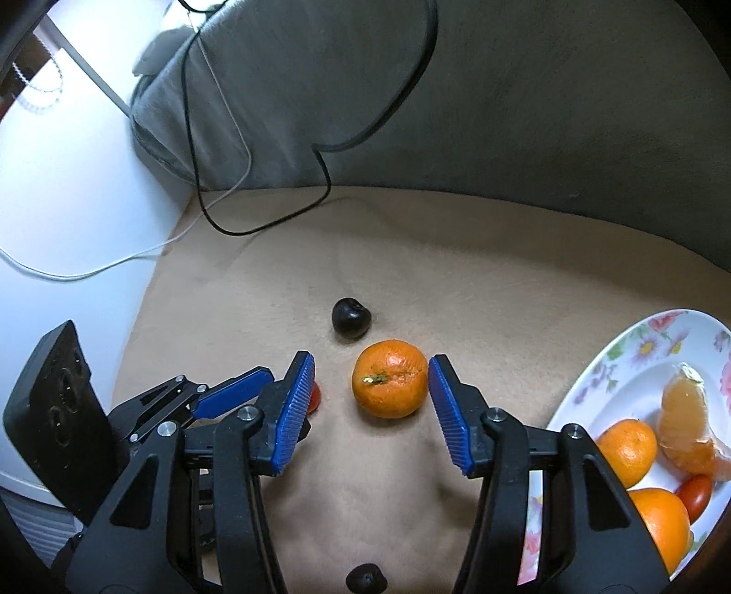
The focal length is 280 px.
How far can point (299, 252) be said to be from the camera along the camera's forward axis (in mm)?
228

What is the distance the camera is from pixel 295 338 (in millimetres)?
194

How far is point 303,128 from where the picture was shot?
0.190 meters

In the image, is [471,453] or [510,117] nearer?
[471,453]

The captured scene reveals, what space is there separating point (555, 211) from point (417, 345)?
13.2 cm

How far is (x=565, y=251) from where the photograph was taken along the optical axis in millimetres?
145

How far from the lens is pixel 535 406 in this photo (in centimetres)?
12.0

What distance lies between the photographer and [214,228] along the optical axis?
30.5cm

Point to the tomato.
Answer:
[315,397]

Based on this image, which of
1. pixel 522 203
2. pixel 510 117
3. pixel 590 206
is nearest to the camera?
pixel 510 117

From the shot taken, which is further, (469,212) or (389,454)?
(469,212)

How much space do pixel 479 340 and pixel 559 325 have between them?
0.049m

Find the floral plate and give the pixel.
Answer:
(640, 360)

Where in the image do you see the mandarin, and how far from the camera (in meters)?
(390,385), 0.127 meters

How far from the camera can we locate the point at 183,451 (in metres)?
0.058

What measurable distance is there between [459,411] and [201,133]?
325 millimetres

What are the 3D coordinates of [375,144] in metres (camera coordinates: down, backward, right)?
(-0.102, -0.180, 0.005)

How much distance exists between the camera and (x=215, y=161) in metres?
0.277

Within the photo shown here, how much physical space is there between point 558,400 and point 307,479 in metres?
0.155

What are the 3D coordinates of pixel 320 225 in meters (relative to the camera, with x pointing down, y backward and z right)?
(-0.054, -0.232, -0.040)
